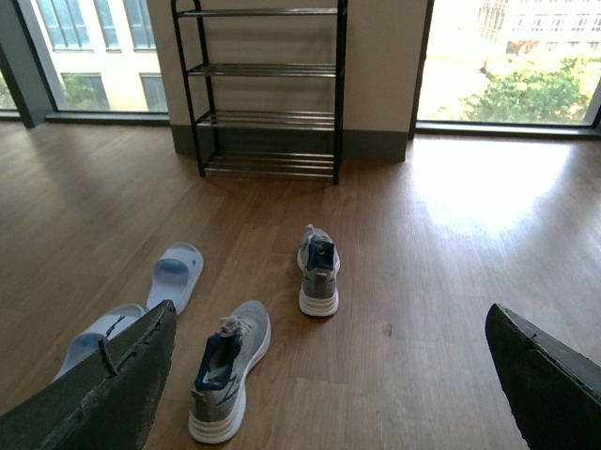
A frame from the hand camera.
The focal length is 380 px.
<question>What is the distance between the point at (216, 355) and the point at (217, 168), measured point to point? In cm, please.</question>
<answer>97</answer>
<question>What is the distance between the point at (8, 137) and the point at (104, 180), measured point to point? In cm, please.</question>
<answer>90</answer>
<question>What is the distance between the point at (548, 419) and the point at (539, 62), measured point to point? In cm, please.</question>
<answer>201</answer>
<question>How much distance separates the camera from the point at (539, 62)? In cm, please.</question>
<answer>164</answer>
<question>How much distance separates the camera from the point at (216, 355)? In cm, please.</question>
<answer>58</answer>
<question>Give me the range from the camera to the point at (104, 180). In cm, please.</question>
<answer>140</answer>
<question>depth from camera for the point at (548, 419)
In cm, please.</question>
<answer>8</answer>
